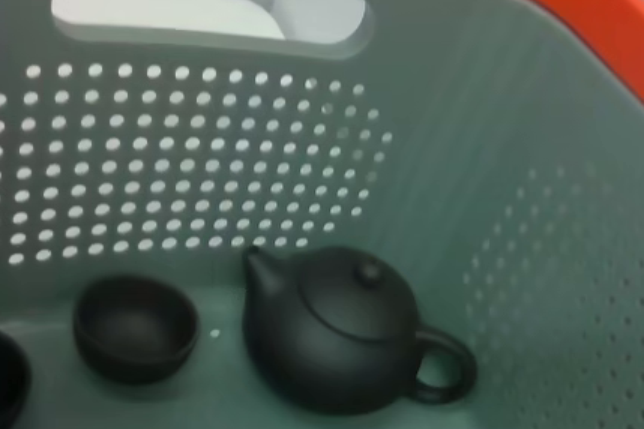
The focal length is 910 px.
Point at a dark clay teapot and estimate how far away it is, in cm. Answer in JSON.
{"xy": [337, 338], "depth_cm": 38.3}
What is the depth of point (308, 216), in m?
0.41
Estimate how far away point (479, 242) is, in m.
0.42
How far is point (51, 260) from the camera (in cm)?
35.9
